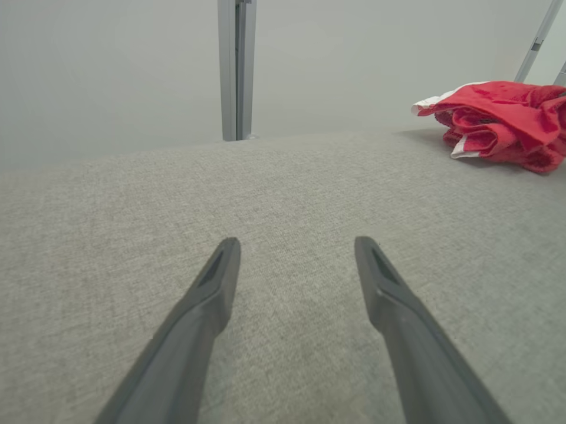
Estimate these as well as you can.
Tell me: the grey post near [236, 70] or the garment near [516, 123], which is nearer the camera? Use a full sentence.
The nearer to the camera, of the grey post near [236, 70] and the garment near [516, 123], is the garment.
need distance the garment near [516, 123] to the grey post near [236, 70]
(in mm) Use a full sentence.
The straight-line distance between the garment near [516, 123] and the grey post near [236, 70] is 450 mm.
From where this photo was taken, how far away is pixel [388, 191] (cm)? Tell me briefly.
Pixel [388, 191] sits 20.3 cm from the camera.
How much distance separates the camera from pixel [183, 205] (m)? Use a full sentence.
Relative to the camera, pixel [183, 205] sits at a depth of 0.173 m.
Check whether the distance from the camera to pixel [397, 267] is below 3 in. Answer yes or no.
No
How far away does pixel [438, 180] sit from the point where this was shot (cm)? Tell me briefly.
Along the camera's viewing axis, pixel [438, 180] is 22.6 cm out.
